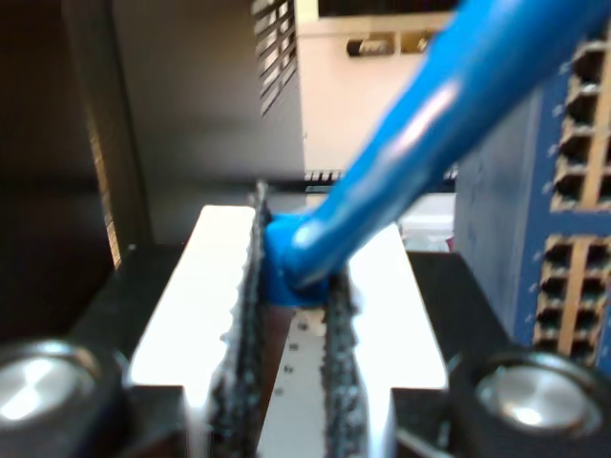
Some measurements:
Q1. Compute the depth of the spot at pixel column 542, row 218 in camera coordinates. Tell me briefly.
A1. Roughly 22.7 cm.

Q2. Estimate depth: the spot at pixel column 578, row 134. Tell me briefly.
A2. Looks like 21.0 cm.

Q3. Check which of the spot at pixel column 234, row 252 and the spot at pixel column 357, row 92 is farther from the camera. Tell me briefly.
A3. It would be the spot at pixel column 357, row 92.

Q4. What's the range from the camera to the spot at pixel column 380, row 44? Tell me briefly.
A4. Somewhere near 216.3 cm.

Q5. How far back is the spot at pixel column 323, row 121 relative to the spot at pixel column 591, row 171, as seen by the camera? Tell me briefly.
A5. Estimated 206.5 cm.

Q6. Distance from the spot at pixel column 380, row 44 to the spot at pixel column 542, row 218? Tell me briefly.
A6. Somewhere around 205.6 cm.

